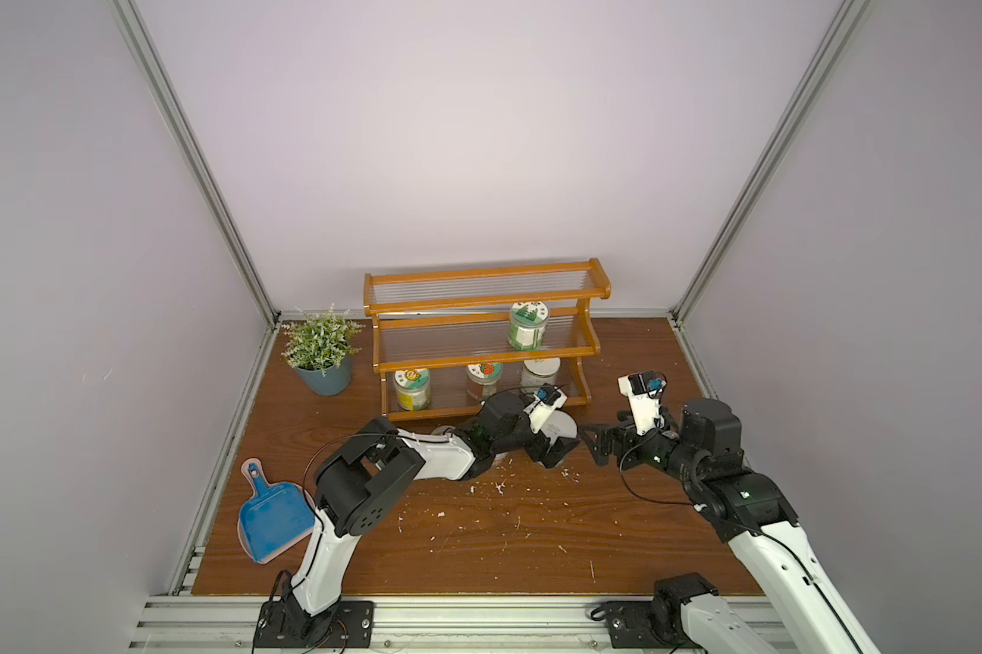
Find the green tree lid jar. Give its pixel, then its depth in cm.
(526, 327), 90.4 cm
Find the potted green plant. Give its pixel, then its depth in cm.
(320, 348), 96.5 cm
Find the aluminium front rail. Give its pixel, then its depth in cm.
(498, 625), 76.6 cm
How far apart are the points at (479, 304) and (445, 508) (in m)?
0.42
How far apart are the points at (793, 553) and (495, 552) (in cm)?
49.2
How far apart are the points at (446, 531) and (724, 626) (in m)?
0.46
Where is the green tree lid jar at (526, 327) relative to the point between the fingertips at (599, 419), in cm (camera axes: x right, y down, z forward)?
-9.9, -16.9, 15.8
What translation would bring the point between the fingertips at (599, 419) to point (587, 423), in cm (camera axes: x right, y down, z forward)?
-3.7, -0.1, -5.2
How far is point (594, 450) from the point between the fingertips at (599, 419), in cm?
8.4
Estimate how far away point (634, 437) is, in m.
0.64
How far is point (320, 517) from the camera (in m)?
0.55
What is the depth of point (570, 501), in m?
0.89
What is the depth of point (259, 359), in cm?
121.1
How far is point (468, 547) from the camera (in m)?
0.84
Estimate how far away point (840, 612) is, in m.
0.42
